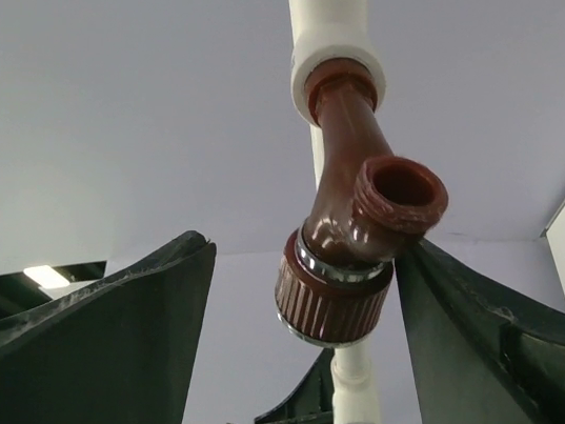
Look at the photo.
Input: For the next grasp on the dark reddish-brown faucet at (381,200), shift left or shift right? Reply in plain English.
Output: Measured against the claw, the dark reddish-brown faucet at (381,200) lies right.
